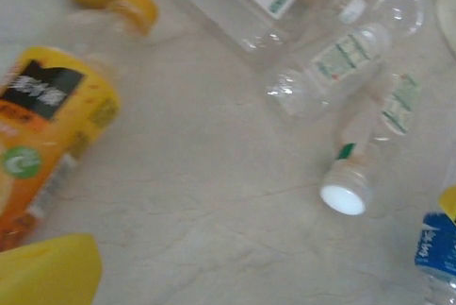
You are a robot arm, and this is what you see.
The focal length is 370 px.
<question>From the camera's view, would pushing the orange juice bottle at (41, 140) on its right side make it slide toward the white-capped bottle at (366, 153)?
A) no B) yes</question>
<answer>A)</answer>
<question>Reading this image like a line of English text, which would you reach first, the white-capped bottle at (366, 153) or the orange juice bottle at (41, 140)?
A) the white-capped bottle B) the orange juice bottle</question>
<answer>B)</answer>
